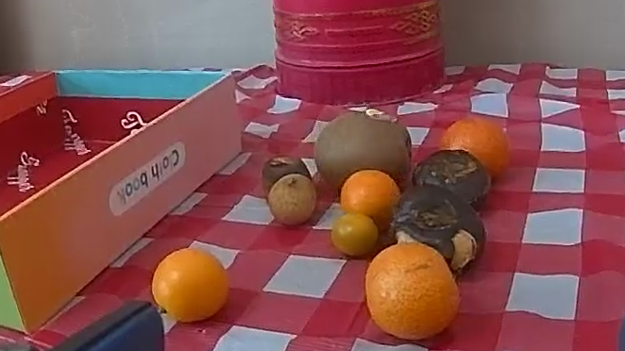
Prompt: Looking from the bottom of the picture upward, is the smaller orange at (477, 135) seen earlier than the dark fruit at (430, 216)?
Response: no

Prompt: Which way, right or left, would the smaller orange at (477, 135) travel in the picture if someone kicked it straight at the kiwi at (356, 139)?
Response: left

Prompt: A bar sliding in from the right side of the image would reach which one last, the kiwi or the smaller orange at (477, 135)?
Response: the kiwi

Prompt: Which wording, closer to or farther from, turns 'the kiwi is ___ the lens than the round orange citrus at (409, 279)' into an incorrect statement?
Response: closer to

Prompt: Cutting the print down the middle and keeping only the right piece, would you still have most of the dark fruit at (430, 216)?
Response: yes

